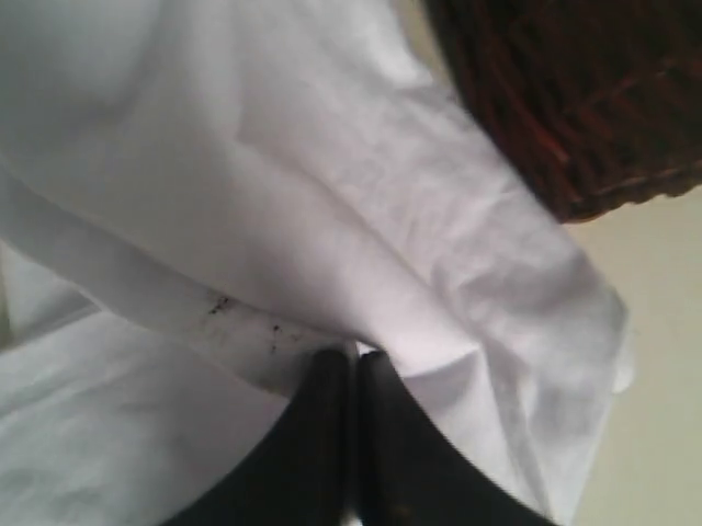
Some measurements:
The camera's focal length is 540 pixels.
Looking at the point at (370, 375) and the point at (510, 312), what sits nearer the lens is the point at (370, 375).
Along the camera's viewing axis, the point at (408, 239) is 0.253 meters out.
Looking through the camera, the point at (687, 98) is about 0.194 meters away.
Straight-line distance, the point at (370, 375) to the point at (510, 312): 0.178 meters.
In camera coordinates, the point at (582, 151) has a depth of 0.239 meters.
